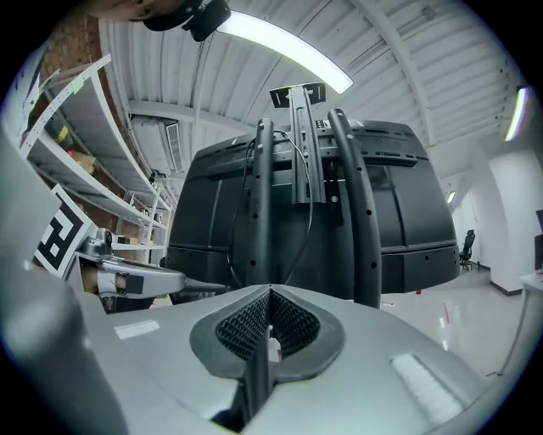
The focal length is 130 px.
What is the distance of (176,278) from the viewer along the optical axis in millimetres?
133

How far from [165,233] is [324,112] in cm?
367.5

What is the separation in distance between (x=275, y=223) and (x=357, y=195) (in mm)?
202

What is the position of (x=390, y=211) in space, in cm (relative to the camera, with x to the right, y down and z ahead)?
(31.8, -2.2, 27.1)

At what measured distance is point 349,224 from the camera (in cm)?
28.0

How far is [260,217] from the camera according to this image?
0.248 metres

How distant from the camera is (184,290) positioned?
0.148 m

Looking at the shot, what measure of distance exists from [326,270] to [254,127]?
2091 millimetres

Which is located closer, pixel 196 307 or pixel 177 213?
pixel 196 307

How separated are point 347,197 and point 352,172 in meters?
0.085

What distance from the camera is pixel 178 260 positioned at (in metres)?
0.410

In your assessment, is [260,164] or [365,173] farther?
[260,164]

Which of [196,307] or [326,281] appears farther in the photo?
[326,281]

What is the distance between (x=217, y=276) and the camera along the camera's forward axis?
353mm

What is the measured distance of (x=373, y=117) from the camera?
122.2 centimetres

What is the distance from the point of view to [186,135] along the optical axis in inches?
67.61

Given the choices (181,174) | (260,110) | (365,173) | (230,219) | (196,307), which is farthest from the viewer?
(181,174)

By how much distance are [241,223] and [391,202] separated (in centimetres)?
43.4

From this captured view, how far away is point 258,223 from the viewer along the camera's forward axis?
244 mm

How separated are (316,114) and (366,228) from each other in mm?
1938

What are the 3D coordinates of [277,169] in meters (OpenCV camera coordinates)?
(0.016, -0.140, 0.342)

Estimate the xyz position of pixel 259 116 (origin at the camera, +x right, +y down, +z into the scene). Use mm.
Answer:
(-178, -1430, 1496)

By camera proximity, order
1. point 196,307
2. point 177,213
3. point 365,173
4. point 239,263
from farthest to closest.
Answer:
point 177,213 → point 239,263 → point 365,173 → point 196,307
